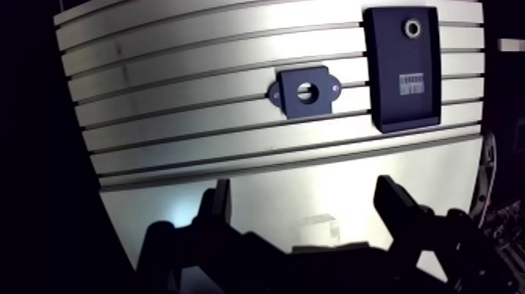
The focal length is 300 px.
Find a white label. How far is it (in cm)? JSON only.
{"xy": [411, 84], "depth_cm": 46.0}
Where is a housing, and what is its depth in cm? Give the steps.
Position in the image: (290, 95)
Opposite edges: (266, 96), (342, 88)
Span in pixels = √((342 - 266)² + (96 - 88)²) = 76 px
Physical span ≈ 12.4 cm
Depth = focal length × physical span / span in pixels = 300 × 12.4 / 76 = 48.9 cm
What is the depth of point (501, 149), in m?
1.514
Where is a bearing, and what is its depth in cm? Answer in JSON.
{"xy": [412, 27], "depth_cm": 42.2}
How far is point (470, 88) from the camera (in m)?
0.464
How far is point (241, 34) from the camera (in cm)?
44.6
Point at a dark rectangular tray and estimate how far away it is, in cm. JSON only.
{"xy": [402, 109], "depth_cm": 47.8}
